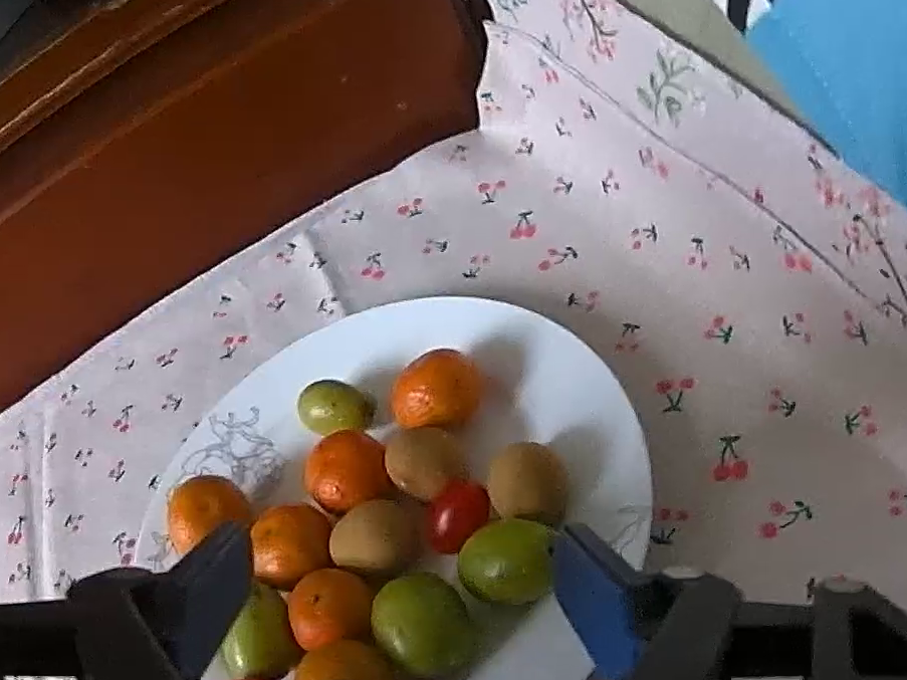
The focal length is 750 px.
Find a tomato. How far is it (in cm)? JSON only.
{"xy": [457, 513], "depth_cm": 23.3}
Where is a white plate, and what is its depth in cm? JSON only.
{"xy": [551, 391], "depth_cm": 26.3}
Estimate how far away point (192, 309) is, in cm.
40.1
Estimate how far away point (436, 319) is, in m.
0.306
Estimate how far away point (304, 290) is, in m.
0.373
